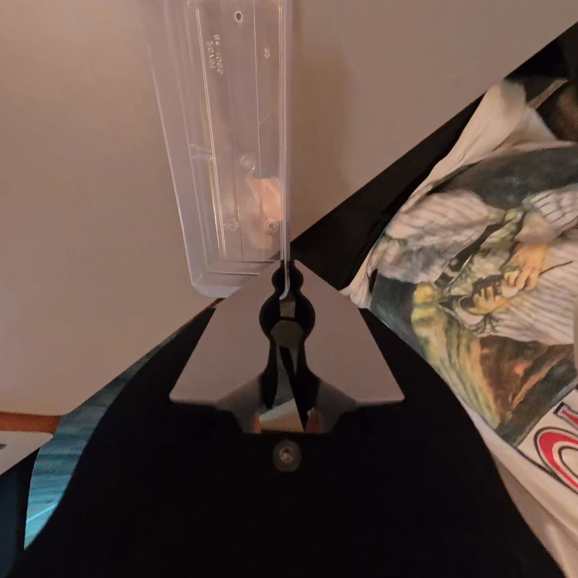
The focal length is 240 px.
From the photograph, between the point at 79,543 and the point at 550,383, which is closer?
the point at 79,543

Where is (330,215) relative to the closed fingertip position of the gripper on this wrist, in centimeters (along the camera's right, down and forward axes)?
(5.5, -8.3, 16.7)

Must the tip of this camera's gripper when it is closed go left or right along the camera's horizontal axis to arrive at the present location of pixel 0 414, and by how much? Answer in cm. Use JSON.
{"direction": "left", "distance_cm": 46.0}

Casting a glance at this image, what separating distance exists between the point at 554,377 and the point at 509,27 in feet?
1.001

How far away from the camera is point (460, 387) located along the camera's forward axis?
0.305m

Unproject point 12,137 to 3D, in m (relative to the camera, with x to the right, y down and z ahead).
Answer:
(-0.187, -0.102, 0.164)

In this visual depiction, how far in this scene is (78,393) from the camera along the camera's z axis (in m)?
0.398

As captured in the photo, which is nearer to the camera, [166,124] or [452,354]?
[166,124]

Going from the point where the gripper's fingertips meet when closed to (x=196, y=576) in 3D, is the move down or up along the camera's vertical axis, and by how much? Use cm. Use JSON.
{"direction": "down", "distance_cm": 5.8}

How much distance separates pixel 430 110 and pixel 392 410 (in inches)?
10.08

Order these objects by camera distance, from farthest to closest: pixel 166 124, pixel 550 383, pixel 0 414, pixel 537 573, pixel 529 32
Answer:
pixel 0 414 → pixel 550 383 → pixel 529 32 → pixel 166 124 → pixel 537 573

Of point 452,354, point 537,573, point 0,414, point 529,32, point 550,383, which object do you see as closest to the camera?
point 537,573

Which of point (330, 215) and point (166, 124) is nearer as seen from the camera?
point (166, 124)

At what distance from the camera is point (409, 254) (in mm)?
330

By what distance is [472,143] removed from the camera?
0.298m

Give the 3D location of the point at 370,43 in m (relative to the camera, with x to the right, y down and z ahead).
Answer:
(0.057, -0.173, 0.170)

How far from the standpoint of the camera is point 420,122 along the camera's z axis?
21.5 centimetres

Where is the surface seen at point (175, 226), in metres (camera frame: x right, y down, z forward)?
(-0.110, -0.061, 0.234)

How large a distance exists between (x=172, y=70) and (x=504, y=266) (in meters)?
0.346

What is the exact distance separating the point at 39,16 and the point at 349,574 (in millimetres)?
259

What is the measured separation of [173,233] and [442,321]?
333mm

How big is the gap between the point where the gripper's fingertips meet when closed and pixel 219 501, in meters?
0.122

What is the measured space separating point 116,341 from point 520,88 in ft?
2.103

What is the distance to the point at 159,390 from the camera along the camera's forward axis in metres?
0.067

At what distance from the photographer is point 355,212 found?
0.330 meters

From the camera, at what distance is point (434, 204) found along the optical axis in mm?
306

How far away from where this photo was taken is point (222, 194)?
17.8 cm
